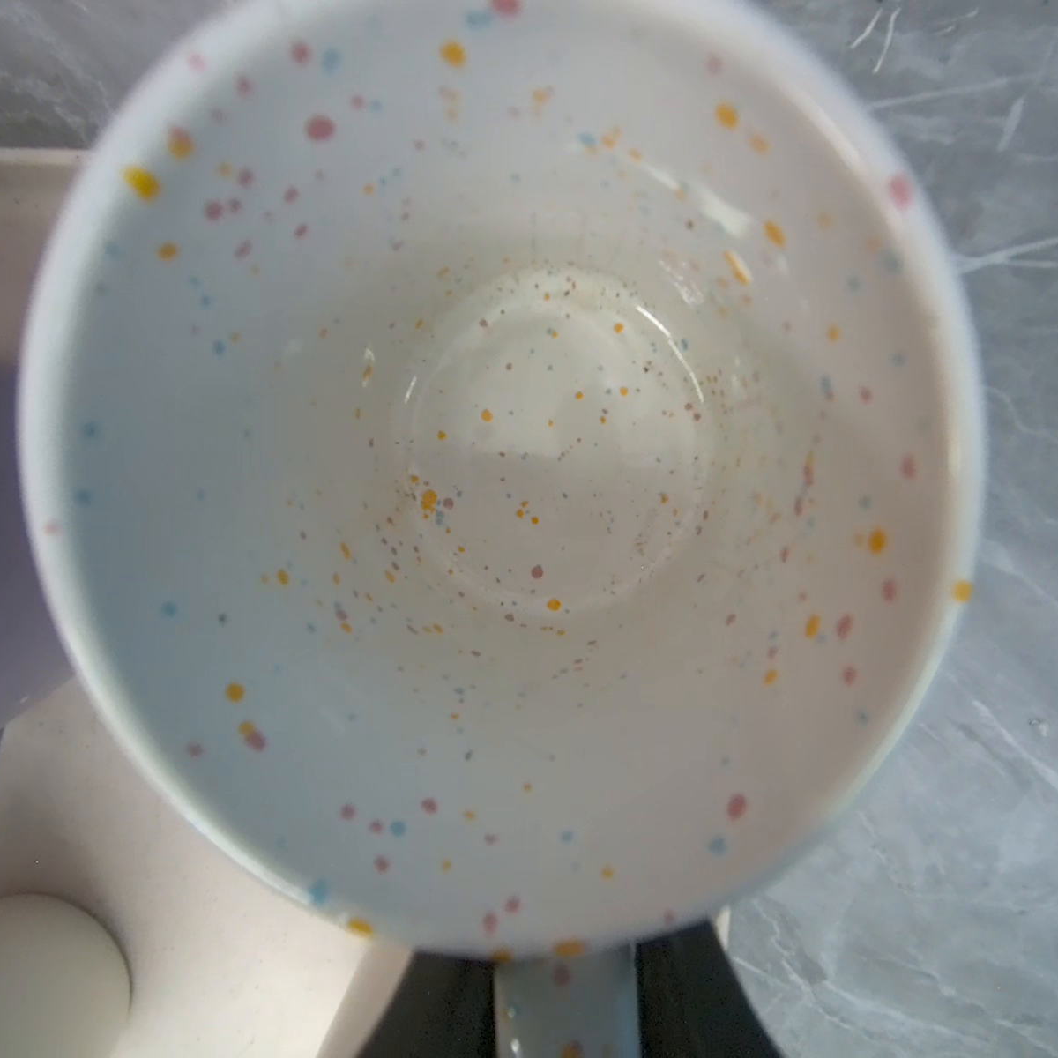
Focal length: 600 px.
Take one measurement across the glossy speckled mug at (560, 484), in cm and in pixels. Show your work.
Actual size: about 8.8 cm
Edge pixels: (102, 137), (896, 738)
Size in the image = sqrt((896 - 102)^2 + (738 - 137)^2) = 996 px
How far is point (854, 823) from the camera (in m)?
0.17
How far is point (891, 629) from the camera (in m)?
0.06
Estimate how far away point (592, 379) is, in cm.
14.0
